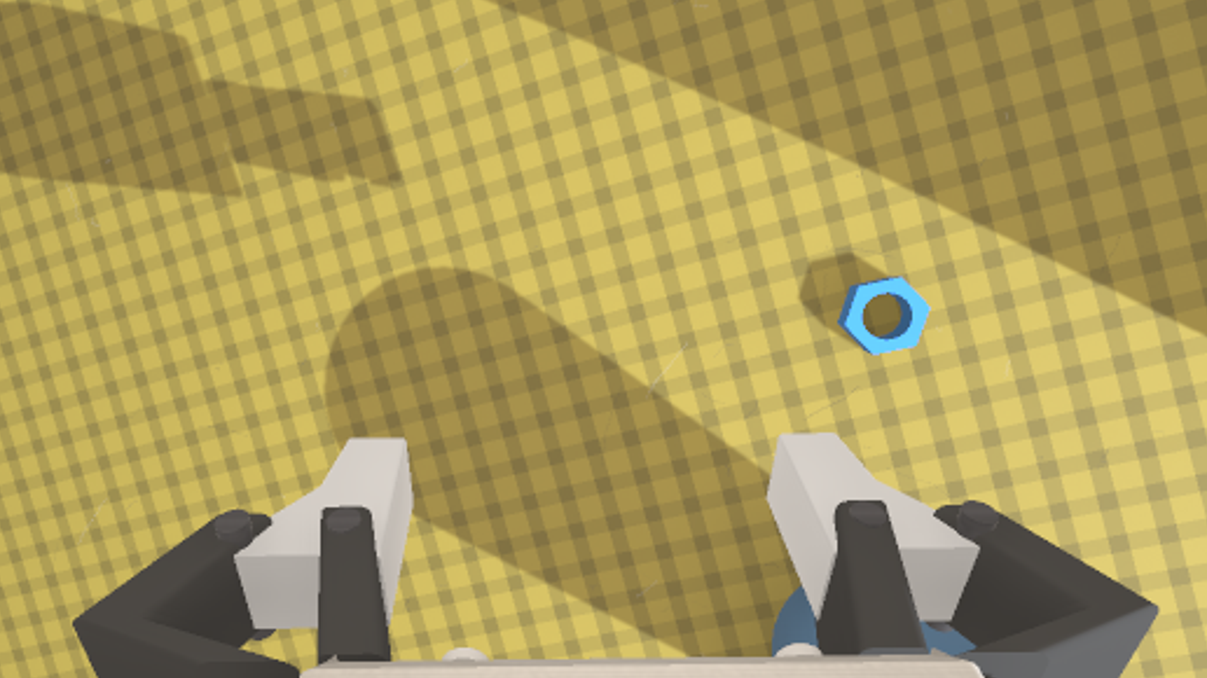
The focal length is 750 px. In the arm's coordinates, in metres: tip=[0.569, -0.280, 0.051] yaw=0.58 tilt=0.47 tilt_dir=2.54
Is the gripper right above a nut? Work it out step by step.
Nut: at (908, 314)
Where the gripper would land: (628, 378)
Error right in the picture: about 0.077 m
Error up in the picture: about 0.021 m
Picture right, in the arm's axes = (cos(yaw), sin(yaw)) = (cos(0.58), sin(0.58)) = (0.836, 0.548)
Picture up, in the arm's axes = (-sin(yaw), cos(yaw)) = (-0.548, 0.836)
Move = error right * picture right + error up * picture up = 0.077 * (0.836, 0.548) + 0.021 * (-0.548, 0.836) = (0.053, 0.060) m
Target = tip + move = (0.569, -0.280) + (0.053, 0.060) = (0.622, -0.220) m
Distance to move = sqrt(0.053^2 + 0.060^2) = 0.080 m
Lined up (within 0.02 m)? 0.080 >= 0.02, so no
